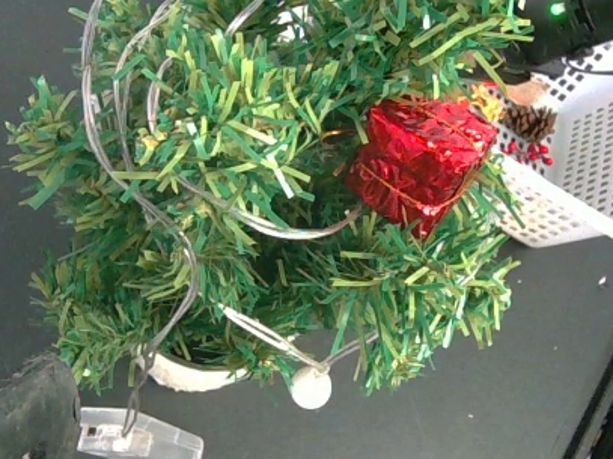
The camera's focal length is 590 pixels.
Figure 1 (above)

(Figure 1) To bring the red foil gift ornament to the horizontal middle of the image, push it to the left.
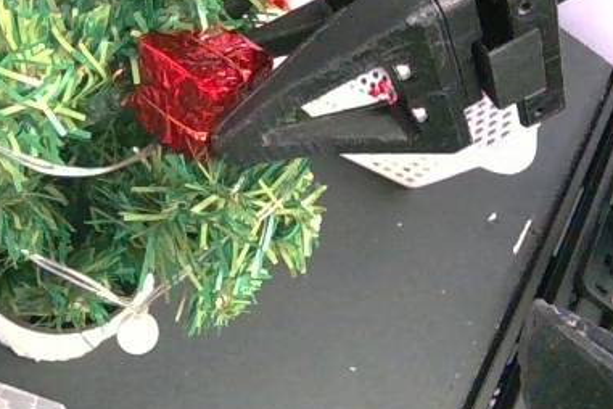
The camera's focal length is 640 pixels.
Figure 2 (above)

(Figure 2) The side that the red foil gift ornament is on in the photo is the left.
